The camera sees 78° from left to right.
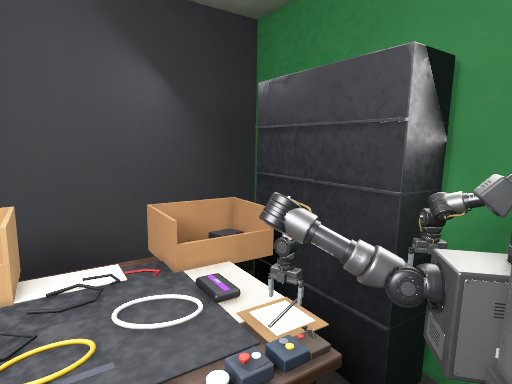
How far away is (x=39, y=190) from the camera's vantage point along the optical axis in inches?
92.53

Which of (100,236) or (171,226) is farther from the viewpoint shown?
(100,236)

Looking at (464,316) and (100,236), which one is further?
(100,236)

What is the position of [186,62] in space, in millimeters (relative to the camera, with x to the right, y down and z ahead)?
(-616, -1147, 2824)

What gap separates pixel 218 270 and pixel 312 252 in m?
0.697

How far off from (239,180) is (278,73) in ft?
3.617

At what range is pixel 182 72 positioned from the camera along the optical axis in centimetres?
281.6

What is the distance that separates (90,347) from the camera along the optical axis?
3.282ft

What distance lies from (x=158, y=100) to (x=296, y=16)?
53.93 inches

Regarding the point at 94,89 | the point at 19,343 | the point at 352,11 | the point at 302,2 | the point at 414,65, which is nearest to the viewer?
the point at 19,343

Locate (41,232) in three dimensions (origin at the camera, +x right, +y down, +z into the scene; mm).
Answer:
(-1610, 304, 2393)

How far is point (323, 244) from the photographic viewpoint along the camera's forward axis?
879 mm

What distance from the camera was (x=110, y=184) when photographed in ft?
8.574

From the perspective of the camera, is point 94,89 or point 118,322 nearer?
point 118,322

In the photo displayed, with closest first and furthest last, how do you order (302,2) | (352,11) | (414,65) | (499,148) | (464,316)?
(464,316)
(414,65)
(499,148)
(352,11)
(302,2)

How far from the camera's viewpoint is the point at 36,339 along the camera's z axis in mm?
1051

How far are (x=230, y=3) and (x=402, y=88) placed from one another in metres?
1.990

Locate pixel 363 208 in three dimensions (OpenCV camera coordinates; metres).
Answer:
(0.576, 0.088, 1.709)

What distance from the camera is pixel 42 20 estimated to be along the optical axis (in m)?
2.227

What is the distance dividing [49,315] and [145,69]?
2.074m

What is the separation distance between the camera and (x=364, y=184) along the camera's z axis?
1693 mm

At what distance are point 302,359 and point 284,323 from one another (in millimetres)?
201

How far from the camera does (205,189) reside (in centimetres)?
309.2
